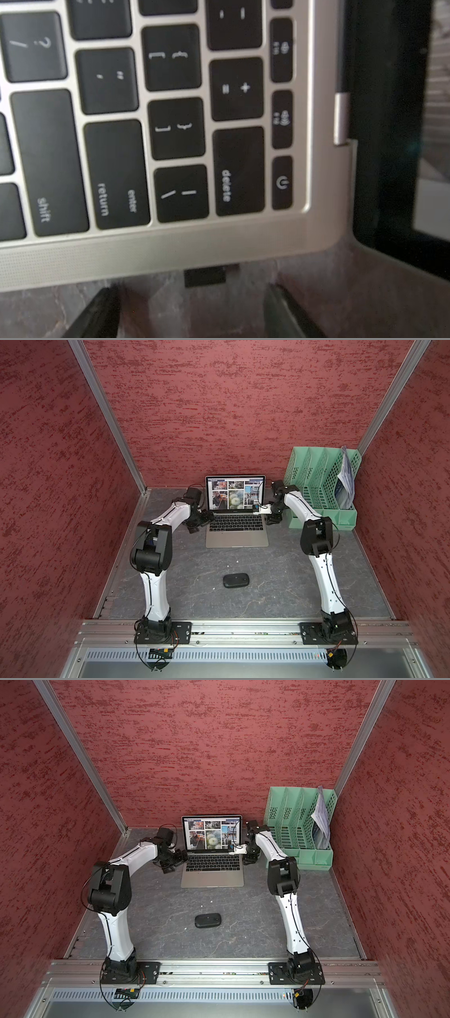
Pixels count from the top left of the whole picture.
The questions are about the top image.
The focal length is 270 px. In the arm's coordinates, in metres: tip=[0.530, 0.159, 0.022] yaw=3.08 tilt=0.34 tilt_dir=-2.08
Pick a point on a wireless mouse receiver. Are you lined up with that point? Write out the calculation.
Wireless mouse receiver: at (204, 276)
Spot straight below the gripper: (189, 292)
Error right in the image ≈ 0.004 m
Error up in the image ≈ 0.009 m
Image right, in the arm's axes = (cos(yaw), sin(yaw)) = (cos(3.08), sin(3.08)) = (-0.998, 0.062)
Image up, in the arm's axes = (-sin(yaw), cos(yaw)) = (-0.062, -0.998)
Move = error right × image right + error up × image up = 0.004 × (-0.998, 0.062) + 0.009 × (-0.062, -0.998) = (-0.005, -0.009) m
Target = tip + move = (0.530, 0.159) + (-0.005, -0.009) = (0.525, 0.150) m
Length of the move = √((-0.005)² + (-0.009)²) = 0.010 m
Lined up (within 0.02 m)? 0.010 < 0.02, so yes
